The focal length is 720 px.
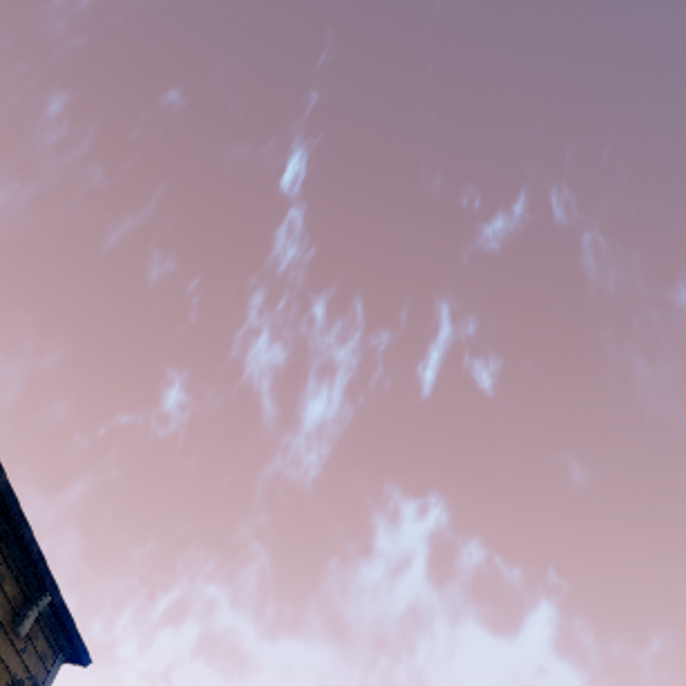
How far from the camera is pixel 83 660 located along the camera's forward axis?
7.37 metres

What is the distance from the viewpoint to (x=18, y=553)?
640 centimetres

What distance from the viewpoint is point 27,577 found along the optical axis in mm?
6549

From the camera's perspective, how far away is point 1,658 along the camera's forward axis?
6108 millimetres
